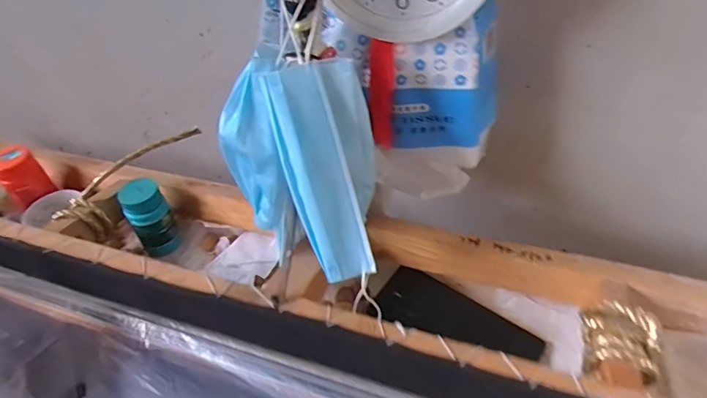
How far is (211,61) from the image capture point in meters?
0.608

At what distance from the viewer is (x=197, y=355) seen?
17.46 inches

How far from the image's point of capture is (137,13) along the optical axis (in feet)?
1.126

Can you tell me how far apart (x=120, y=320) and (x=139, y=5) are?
1.003 ft

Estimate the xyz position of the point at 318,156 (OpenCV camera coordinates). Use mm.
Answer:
(-28, -34, 367)

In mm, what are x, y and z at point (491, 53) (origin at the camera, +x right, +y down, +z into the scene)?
(124, -131, 417)

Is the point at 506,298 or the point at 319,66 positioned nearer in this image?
the point at 319,66

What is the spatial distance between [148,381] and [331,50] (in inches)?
13.26

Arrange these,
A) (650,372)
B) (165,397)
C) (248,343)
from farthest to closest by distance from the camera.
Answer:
(248,343) → (165,397) → (650,372)

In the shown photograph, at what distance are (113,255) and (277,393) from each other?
20.2 centimetres

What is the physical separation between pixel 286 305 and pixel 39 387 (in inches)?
10.48

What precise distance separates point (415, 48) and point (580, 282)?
0.265 metres

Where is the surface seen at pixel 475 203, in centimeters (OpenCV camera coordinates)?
(15.3, 0.5, 58.3)

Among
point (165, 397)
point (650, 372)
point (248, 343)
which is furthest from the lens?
point (248, 343)

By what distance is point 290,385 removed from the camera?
42.1 cm

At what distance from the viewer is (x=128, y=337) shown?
0.465 metres

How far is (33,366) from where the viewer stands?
0.447 metres

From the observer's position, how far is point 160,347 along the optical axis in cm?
45.5

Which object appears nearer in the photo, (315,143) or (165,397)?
(315,143)

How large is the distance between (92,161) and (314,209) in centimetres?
39.8

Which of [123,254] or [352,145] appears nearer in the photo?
[352,145]

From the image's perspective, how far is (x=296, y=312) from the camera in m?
0.390

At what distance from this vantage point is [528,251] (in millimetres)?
453
